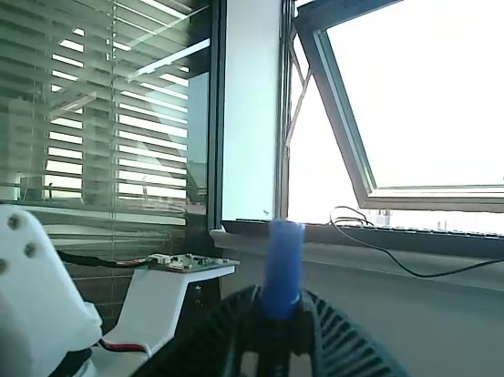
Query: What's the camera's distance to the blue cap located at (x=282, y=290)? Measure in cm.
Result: 12.1 centimetres.
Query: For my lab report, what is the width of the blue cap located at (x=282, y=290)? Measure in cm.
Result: 1.0 centimetres.
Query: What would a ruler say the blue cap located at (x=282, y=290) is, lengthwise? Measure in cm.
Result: 2.9 centimetres.
